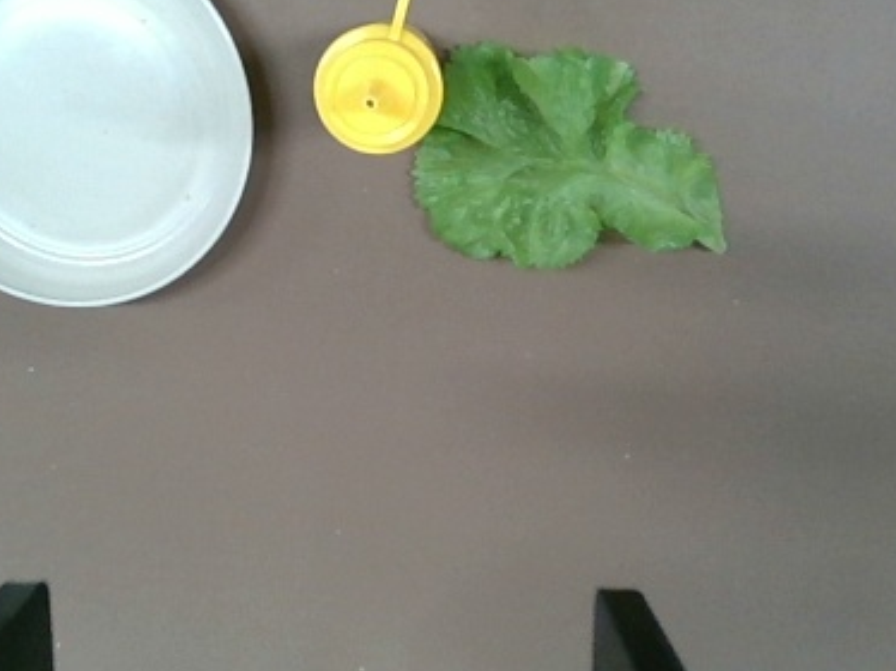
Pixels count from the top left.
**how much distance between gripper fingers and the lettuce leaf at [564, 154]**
34.6 centimetres

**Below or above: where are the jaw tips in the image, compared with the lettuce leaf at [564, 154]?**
below

